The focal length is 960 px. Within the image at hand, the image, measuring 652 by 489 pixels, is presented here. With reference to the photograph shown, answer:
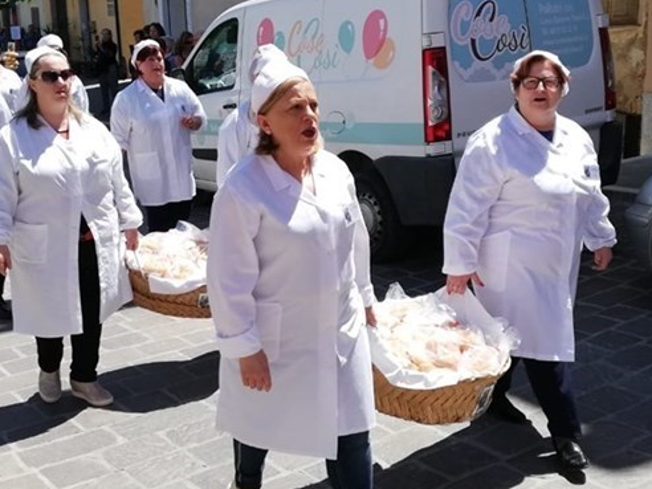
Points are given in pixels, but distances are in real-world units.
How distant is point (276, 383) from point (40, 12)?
120ft

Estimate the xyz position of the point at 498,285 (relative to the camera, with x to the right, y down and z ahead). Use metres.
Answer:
(0.76, 0.18, 4.22)

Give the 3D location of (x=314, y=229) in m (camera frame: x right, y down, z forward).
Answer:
(-0.04, -0.05, 3.17)

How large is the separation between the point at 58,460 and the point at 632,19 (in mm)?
13470

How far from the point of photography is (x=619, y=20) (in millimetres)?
15452

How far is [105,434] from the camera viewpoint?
4.85 meters

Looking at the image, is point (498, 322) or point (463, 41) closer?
point (498, 322)

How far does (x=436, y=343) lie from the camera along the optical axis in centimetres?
401

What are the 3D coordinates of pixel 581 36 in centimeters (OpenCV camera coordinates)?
(206, -168, 768)

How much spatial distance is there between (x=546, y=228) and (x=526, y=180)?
231 millimetres

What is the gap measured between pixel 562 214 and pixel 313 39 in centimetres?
427

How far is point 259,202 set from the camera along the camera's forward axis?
312cm

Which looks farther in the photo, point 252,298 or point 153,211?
point 153,211

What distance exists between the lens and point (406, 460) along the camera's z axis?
4.46 m

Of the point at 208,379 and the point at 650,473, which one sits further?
the point at 208,379

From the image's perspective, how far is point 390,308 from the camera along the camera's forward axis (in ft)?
14.0

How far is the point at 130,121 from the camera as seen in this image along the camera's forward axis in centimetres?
666

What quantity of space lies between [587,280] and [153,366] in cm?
332

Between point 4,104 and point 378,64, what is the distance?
9.43ft

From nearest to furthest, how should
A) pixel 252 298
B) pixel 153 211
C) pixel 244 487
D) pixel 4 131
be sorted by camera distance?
pixel 252 298 → pixel 244 487 → pixel 4 131 → pixel 153 211

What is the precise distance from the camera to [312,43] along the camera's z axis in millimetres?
7926

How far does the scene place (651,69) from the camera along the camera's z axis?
1178 cm

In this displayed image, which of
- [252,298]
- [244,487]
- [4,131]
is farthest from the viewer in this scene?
[4,131]
